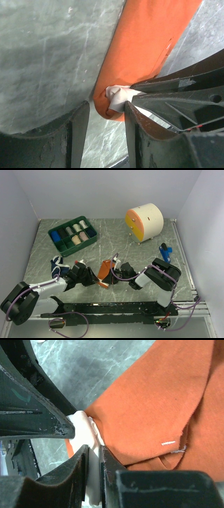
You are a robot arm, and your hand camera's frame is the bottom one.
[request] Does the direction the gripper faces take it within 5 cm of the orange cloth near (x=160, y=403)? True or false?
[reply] False
